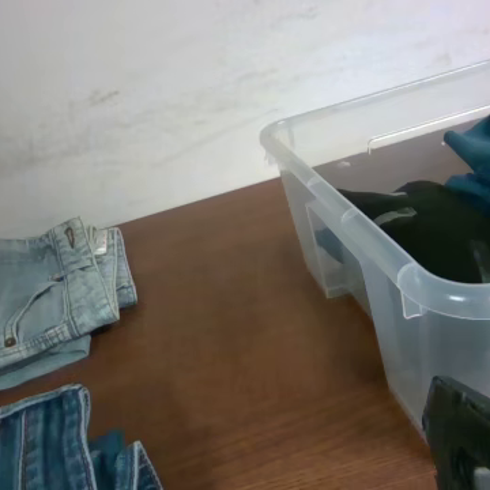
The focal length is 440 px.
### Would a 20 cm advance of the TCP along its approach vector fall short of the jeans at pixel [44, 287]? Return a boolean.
True

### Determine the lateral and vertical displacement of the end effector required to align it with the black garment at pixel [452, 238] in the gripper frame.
Right by 16.0 cm / down by 5.3 cm

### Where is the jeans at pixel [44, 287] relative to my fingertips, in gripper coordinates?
Left by 18.1 cm / down by 17.5 cm / forward by 33.2 cm

